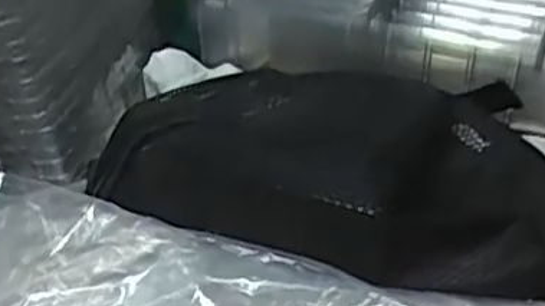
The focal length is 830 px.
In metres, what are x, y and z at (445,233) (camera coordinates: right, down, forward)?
(0.091, 0.043, 0.439)

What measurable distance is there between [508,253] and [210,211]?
0.164m

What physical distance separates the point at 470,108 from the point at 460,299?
136 millimetres

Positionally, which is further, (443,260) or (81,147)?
(81,147)

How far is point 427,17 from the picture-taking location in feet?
1.813

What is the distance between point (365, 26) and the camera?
0.575 meters

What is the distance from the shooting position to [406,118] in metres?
0.498

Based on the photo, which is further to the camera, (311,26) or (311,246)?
(311,26)

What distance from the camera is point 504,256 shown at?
17.40 inches

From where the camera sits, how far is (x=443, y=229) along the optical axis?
1.440 feet

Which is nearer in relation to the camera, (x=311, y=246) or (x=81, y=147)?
(x=311, y=246)

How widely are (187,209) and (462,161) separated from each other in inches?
6.43

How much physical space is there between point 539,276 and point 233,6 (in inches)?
11.86

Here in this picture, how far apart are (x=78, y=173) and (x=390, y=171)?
0.196 m

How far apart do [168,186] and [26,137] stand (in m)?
0.092

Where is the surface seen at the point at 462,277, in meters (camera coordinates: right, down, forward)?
(0.102, 0.067, 0.447)

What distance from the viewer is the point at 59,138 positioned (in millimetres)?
497

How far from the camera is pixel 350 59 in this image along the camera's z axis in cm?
55.4

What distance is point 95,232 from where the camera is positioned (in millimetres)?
496

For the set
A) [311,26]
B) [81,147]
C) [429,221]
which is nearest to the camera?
[429,221]

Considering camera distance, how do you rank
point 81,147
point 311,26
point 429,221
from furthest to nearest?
point 311,26
point 81,147
point 429,221

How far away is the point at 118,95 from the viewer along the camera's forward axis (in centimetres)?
57.0

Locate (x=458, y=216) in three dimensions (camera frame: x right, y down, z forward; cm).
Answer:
(9.9, 3.4, 44.3)
